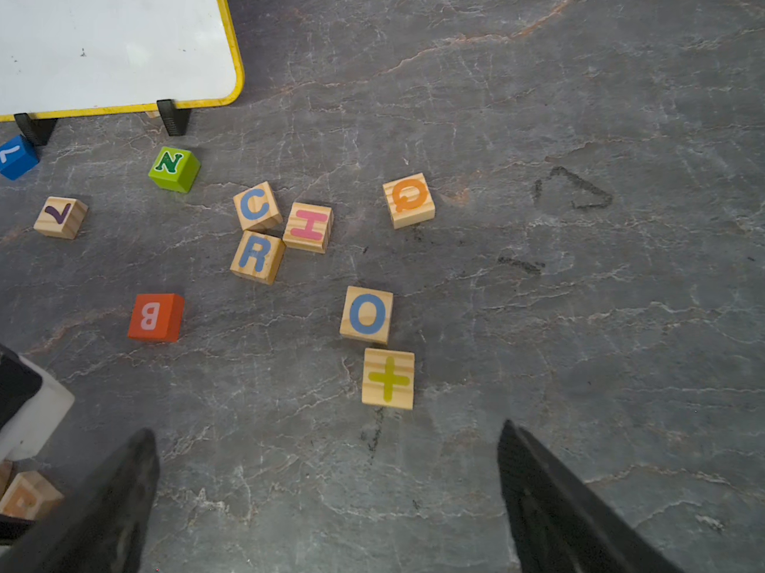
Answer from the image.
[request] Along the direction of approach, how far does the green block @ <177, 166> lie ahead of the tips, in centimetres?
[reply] About 24.6 centimetres, forward only.
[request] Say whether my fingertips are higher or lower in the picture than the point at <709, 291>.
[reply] In the picture, the fingertips appear lower than the point at <709, 291>.
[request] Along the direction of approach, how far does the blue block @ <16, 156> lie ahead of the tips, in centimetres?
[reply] About 29.3 centimetres, forward only.
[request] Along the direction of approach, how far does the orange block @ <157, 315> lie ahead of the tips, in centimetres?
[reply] About 15.8 centimetres, forward only.
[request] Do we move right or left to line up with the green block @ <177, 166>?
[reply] left
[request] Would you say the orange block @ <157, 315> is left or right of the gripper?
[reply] Left, judging by the image.
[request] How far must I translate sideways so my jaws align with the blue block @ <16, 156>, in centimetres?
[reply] 29.2 centimetres to the left to line up with the blue block @ <16, 156>.
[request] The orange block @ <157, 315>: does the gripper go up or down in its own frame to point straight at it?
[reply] For pointing at the orange block @ <157, 315>, the required vertical shift in the gripper's own frame is down.
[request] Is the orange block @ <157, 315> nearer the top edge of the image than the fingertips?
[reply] Yes.
